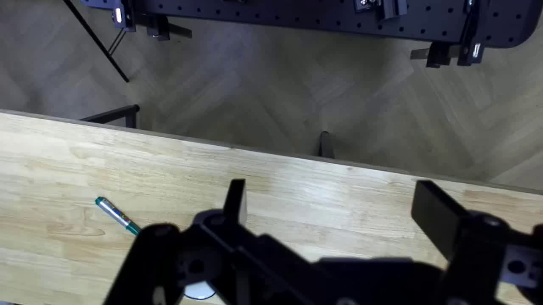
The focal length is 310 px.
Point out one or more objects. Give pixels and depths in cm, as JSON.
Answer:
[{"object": "counter", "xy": [322, 208], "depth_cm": 63.1}, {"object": "floor", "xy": [254, 93], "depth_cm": 127.3}]

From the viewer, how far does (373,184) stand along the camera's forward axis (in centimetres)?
60.3

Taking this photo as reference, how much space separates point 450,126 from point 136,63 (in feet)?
4.238

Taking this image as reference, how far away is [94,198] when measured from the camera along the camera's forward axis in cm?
68.5

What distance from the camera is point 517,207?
23.11 inches

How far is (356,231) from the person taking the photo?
63.8 centimetres

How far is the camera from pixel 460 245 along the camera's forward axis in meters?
0.094

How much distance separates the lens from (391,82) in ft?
3.931

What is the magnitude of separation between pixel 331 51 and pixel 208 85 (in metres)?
0.511

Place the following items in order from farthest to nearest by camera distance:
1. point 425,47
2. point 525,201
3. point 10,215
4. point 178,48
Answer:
point 178,48 → point 425,47 → point 10,215 → point 525,201

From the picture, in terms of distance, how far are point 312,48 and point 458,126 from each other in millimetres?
652

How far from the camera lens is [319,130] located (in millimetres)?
1288

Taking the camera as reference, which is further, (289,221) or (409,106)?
(409,106)

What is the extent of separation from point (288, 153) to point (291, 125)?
0.695m

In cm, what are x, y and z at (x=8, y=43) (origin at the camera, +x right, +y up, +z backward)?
(-113.5, 47.8, -133.6)

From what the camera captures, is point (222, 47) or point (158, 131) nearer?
point (222, 47)

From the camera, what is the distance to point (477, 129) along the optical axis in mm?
1216

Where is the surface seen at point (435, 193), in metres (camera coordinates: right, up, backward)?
(0.073, -0.018, -0.139)
